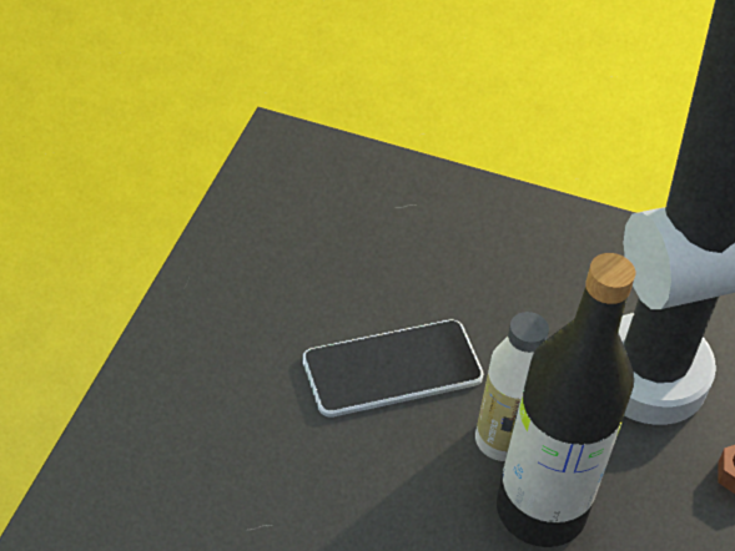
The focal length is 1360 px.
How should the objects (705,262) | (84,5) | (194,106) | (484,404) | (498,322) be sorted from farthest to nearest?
(84,5) → (194,106) → (498,322) → (484,404) → (705,262)

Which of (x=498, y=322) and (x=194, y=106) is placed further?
(x=194, y=106)

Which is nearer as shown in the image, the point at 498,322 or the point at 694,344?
the point at 694,344

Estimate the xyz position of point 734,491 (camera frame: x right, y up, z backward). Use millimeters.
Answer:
(308, -182, -1145)

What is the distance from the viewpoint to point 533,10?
2592mm

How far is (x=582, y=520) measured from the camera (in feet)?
3.576

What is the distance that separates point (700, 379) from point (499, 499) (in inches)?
8.42

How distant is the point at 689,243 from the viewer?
3.432 feet

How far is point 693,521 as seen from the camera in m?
1.127

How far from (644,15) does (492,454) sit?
1.644m

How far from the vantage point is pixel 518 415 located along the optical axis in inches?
40.54

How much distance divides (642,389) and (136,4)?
64.50 inches

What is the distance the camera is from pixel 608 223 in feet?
4.403

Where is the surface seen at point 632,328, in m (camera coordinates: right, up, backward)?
(0.226, -0.045, -1.162)

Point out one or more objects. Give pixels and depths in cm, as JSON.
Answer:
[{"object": "phone", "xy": [391, 368], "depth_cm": 120.1}, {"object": "bottle", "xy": [569, 414], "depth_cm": 96.3}]

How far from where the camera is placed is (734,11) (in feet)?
2.988

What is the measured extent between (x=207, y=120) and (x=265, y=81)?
0.142 meters

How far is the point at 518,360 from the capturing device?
3.484ft
